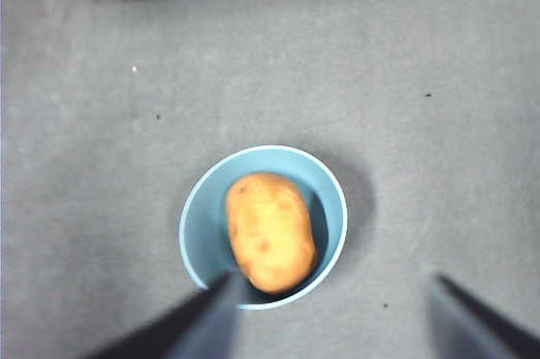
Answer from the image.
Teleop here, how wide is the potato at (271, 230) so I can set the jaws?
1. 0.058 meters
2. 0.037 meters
1. 0.058 meters
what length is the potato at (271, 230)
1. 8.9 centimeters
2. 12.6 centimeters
1. 8.9 centimeters
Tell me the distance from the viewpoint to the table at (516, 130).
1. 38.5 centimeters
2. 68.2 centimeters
1. 38.5 centimeters
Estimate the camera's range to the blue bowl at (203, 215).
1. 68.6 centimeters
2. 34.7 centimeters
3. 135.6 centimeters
2. 34.7 centimeters
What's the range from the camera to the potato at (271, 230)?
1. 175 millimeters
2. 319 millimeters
2. 319 millimeters
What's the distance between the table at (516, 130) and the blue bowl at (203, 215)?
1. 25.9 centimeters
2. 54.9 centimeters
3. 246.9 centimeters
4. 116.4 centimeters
1. 25.9 centimeters
